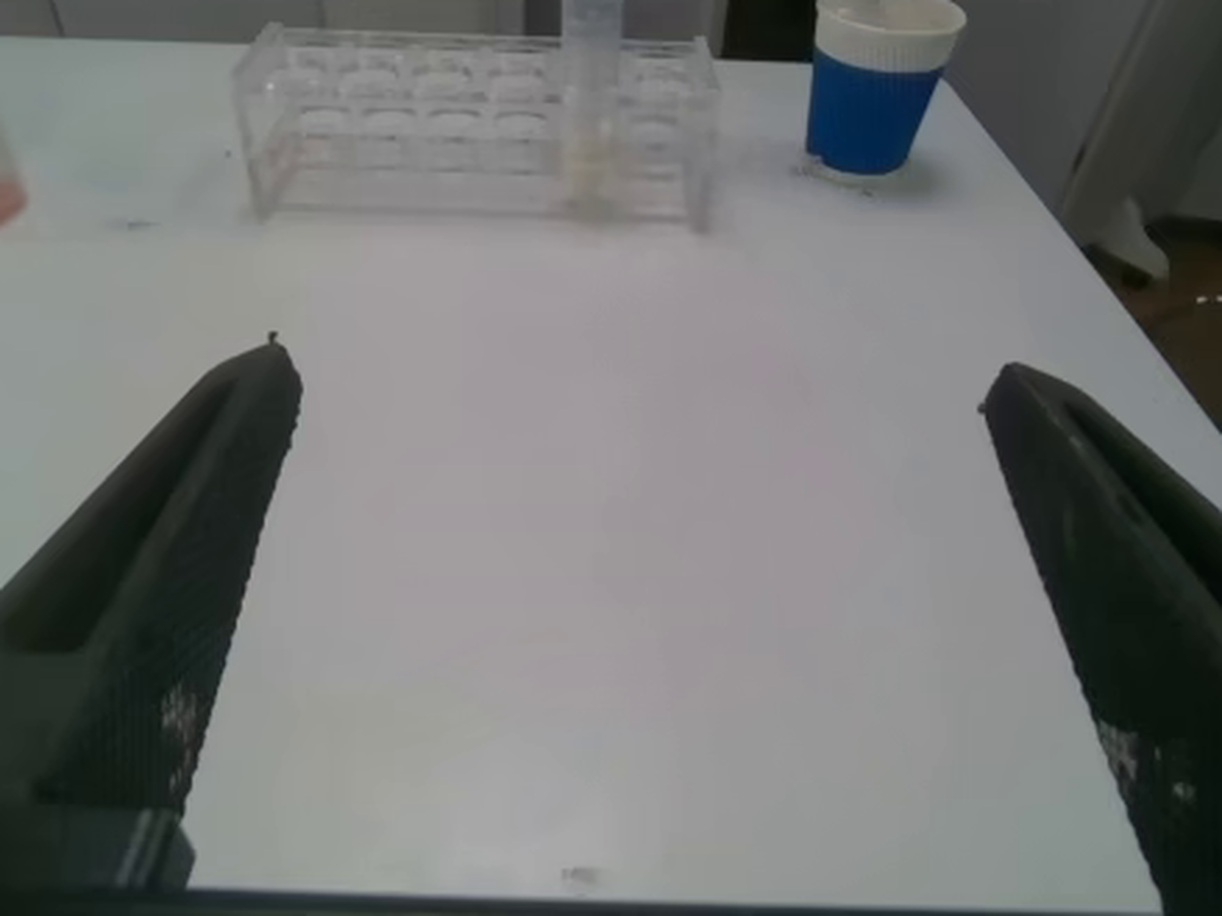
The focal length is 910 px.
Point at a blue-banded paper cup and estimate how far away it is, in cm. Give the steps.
Location: (886, 40)
Opposite edges: (814, 79), (933, 88)
Size in pixels = √((933 − 814)² + (88 − 79)²) = 119 px
Physical size ≈ 6.2 cm
Depth = focal length × physical size / size in pixels = 910 × 6.2 / 119 = 47.4 cm
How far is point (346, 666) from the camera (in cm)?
27.9
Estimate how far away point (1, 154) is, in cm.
45.9
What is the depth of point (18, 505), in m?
0.323
